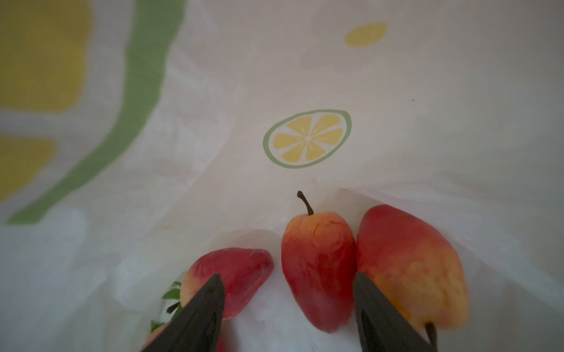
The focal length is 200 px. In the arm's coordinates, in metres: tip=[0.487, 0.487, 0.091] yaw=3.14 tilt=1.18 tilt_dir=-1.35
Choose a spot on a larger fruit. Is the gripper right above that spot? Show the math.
Larger fruit: pixel (318, 240)
Where the gripper would land: (315, 294)
Error right in the picture ≈ 0.008 m
Error up in the picture ≈ 0.028 m
Picture right, in the arm's axes = (cos(yaw), sin(yaw)) = (cos(3.14), sin(3.14)) = (-1.000, 0.002)
Picture up, in the arm's axes = (-sin(yaw), cos(yaw)) = (-0.002, -1.000)
Move = error right × picture right + error up × picture up = 0.008 × (-1.000, 0.002) + 0.028 × (-0.002, -1.000) = (-0.008, -0.028) m
Target = tip + move = (0.487, 0.487) + (-0.008, -0.028) = (0.479, 0.459) m
Distance to move = √((-0.008)² + (-0.028)²) = 0.029 m
Lined up (within 0.02 m)? 0.029 ≥ 0.02, so no
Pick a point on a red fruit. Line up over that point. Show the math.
Red fruit: pixel (243, 267)
Where the gripper would land: (315, 294)
Error right in the picture ≈ -0.056 m
Error up in the picture ≈ 0.021 m
Picture right, in the arm's axes = (cos(yaw), sin(yaw)) = (cos(3.14), sin(3.14)) = (-1.000, 0.002)
Picture up, in the arm's axes = (-sin(yaw), cos(yaw)) = (-0.002, -1.000)
Move = error right × picture right + error up × picture up = -0.056 × (-1.000, 0.002) + 0.021 × (-0.002, -1.000) = (0.056, -0.021) m
Target = tip + move = (0.487, 0.487) + (0.056, -0.021) = (0.543, 0.466) m
Distance to move = √(0.056² + (-0.021)²) = 0.060 m
Already lined up (within 0.02 m)? 0.060 ≥ 0.02, so no
